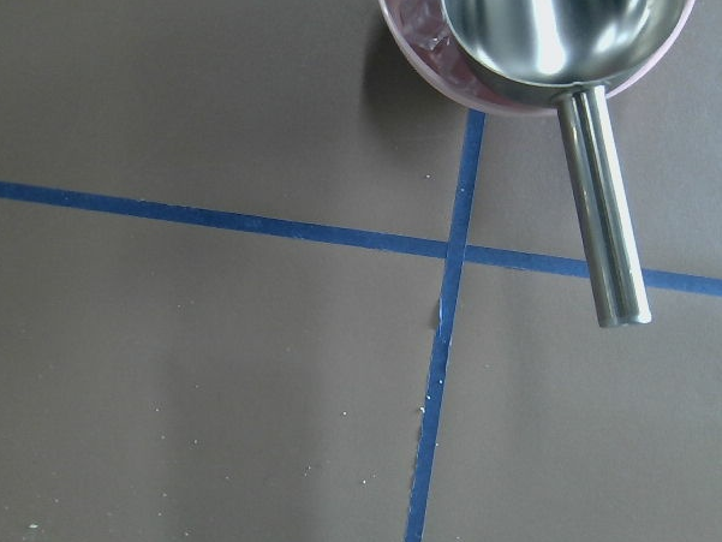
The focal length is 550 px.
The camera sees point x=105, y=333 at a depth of 33.4 centimeters.
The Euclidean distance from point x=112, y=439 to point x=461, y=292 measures 23.0 centimeters.
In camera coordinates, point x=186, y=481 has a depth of 33.8 centimeters.
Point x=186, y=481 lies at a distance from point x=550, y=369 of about 23.1 centimeters.
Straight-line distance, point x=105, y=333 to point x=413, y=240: 19.4 centimeters.
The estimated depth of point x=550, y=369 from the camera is 33.0 centimeters.
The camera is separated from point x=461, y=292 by 32.9 centimeters.
